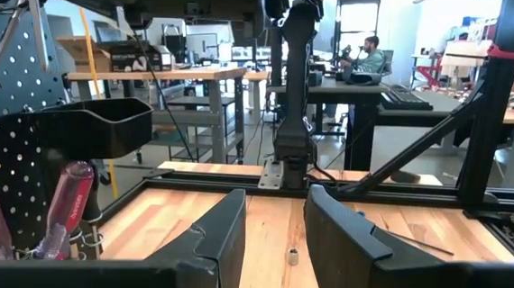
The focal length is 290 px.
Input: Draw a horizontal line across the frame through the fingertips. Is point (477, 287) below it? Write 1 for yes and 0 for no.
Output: 1
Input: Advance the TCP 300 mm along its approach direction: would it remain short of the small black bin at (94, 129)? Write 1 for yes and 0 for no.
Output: 0
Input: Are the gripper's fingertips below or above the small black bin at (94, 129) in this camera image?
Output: below
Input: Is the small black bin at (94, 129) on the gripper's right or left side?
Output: left
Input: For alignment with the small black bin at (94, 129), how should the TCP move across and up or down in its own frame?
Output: left by 171 mm / down by 24 mm
